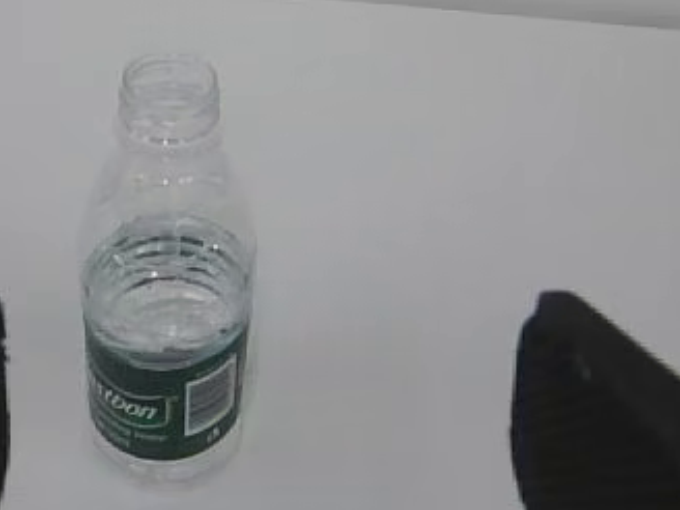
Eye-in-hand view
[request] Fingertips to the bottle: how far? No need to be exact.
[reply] about 20cm
